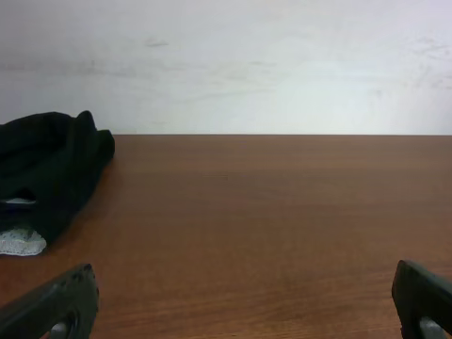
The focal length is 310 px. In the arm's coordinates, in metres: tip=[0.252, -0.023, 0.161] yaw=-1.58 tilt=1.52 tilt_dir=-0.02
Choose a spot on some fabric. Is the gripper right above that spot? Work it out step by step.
Fabric: at (27, 163)
Going straight down, the gripper lands: below the image
Offset right in the image ~ -0.246 m
Offset up in the image ~ 0.243 m
Image right, in the arm's axes = (cos(yaw), sin(yaw)) = (cos(-1.58), sin(-1.58)) = (-0.009, -1.000)
Image up, in the arm's axes = (-sin(yaw), cos(yaw)) = (1.000, -0.009)
Move = offset right * image right + offset up * image up = -0.246 * (-0.009, -1.000) + 0.243 * (1.000, -0.009) = (0.245, 0.244) m
New position = tip + move = (0.252, -0.023) + (0.245, 0.244) = (0.497, 0.221) m
Distance to move = sqrt(0.245**2 + 0.244**2) = 0.346 m
Lined up (within 0.02 m)? 0.346 >= 0.02, so no
